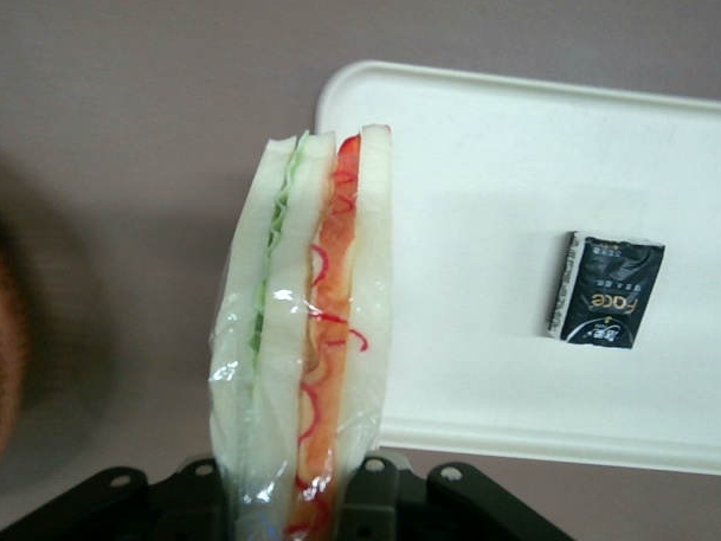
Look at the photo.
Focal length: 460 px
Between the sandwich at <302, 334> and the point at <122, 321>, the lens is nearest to the sandwich at <302, 334>.
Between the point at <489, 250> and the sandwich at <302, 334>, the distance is 0.219 m.
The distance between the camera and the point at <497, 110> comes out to 0.300 m.
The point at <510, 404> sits 0.350 m from the camera.
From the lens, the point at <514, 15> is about 0.288 m away.
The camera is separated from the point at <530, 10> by 0.288 m.
